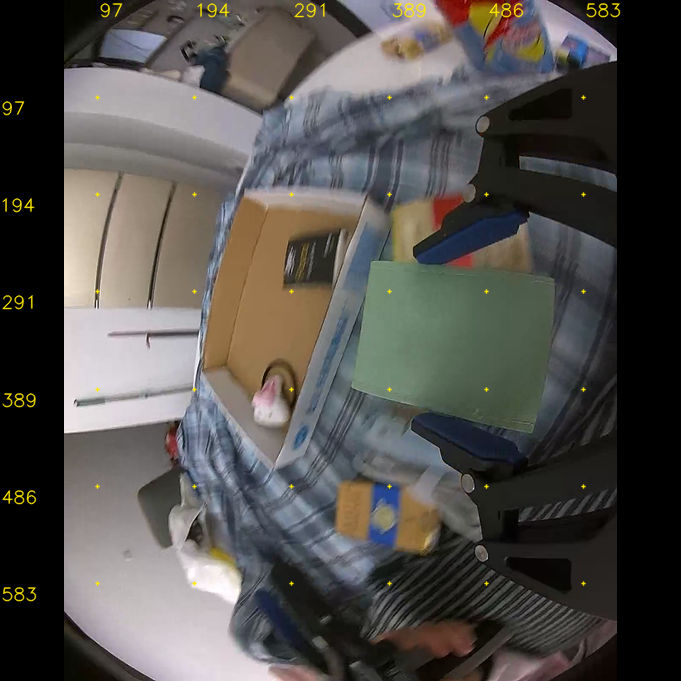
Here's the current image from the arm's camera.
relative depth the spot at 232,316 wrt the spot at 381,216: 0.141 meters
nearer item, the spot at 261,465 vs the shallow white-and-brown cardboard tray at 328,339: The shallow white-and-brown cardboard tray at 328,339
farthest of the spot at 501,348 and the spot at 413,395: The spot at 413,395
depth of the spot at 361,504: 0.182 meters
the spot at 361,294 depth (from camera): 0.198 meters
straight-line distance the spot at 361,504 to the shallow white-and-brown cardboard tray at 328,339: 0.136 meters
